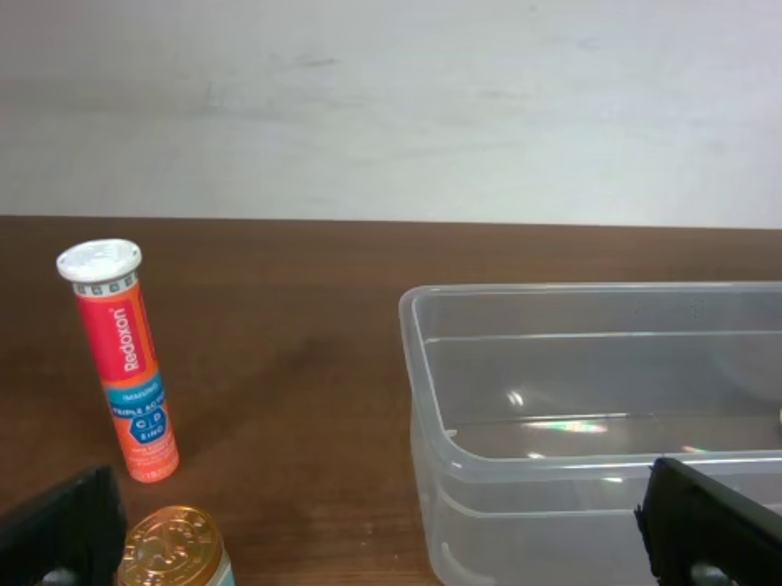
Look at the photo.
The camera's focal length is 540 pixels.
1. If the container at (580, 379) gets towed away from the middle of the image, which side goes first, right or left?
right
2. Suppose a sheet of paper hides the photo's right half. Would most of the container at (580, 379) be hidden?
yes
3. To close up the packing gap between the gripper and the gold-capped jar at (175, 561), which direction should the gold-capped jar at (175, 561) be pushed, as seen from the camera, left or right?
right
